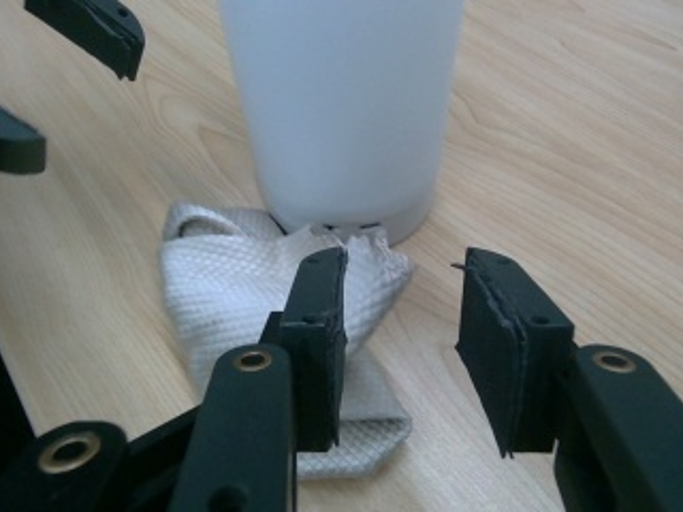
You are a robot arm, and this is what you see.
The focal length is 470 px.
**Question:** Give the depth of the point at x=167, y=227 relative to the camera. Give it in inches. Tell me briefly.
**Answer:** The depth of the point at x=167, y=227 is 7.5 in.

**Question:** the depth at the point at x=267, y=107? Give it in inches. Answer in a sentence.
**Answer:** The camera sees the point at x=267, y=107 at a depth of 6.4 in.

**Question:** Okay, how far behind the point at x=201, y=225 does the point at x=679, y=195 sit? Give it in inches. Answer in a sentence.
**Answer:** In this image, the point at x=679, y=195 is behind the point at x=201, y=225 by roughly 1.4 in.

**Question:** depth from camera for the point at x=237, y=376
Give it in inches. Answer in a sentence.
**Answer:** The point at x=237, y=376 appears at a camera distance of 2.4 in.

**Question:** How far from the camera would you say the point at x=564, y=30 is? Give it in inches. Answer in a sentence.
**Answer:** The point at x=564, y=30 has a depth from the camera of 12.5 in.

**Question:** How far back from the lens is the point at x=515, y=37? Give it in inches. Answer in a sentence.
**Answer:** The picture puts the point at x=515, y=37 at a depth of 12.4 in.

